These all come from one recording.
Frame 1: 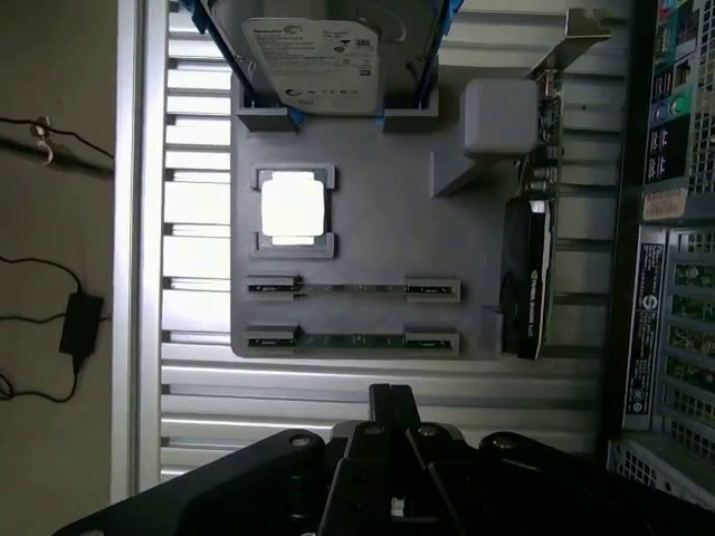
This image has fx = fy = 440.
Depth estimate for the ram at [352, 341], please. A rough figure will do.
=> 32 cm from the camera.
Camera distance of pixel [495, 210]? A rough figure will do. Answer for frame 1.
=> Pixel [495, 210] sits about 31 cm away.
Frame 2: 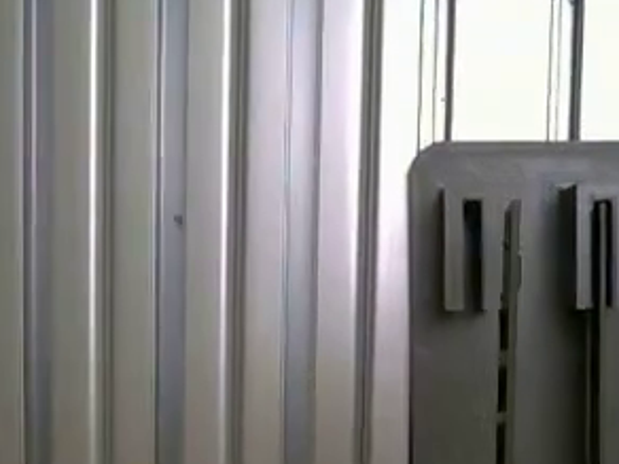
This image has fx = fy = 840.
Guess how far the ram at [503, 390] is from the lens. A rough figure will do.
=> 24 cm, roughly.
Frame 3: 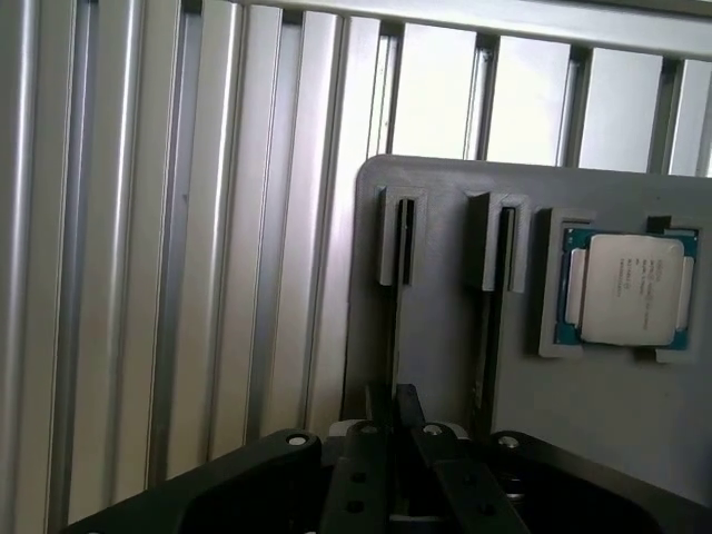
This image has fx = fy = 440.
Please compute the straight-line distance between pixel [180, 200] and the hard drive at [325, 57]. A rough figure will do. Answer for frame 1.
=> That's roughly 16 cm.
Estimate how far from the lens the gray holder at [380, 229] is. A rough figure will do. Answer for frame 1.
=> Looks like 31 cm.
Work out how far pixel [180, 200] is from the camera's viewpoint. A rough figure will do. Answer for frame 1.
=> Estimated at 32 cm.
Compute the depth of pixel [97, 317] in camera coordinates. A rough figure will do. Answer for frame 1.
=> 121 cm, roughly.
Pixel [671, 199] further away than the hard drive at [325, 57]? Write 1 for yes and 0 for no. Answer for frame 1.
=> 1
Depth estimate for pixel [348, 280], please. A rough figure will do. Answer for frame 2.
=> Pixel [348, 280] sits about 26 cm away.
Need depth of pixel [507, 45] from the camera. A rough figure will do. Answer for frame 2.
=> Pixel [507, 45] sits about 26 cm away.
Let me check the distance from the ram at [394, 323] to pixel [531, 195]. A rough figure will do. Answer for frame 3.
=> approx 8 cm
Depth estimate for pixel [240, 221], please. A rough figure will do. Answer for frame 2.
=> Estimated at 26 cm.
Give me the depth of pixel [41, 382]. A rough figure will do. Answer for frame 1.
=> Somewhere near 123 cm.
